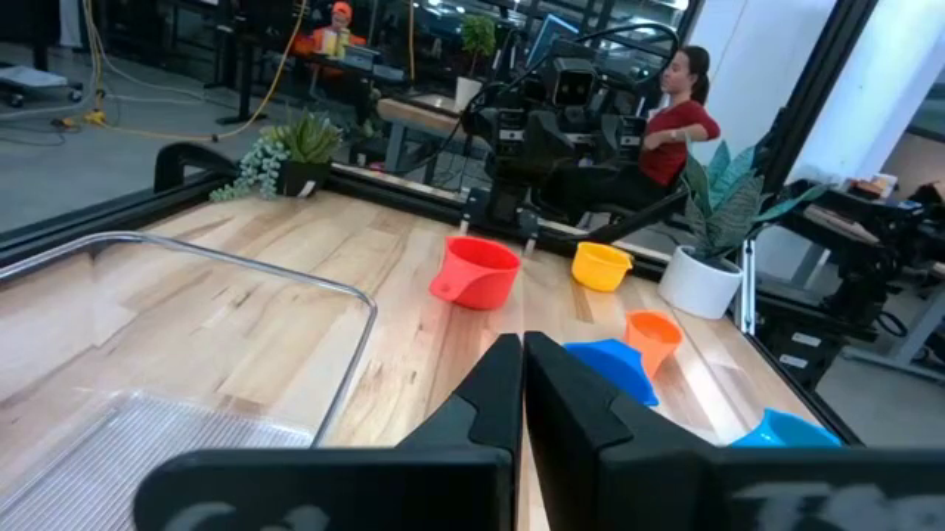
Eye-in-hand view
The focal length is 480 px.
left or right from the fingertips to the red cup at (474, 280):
left
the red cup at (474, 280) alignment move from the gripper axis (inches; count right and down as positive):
-0.5, 4.9
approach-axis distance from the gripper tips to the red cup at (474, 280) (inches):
14.6
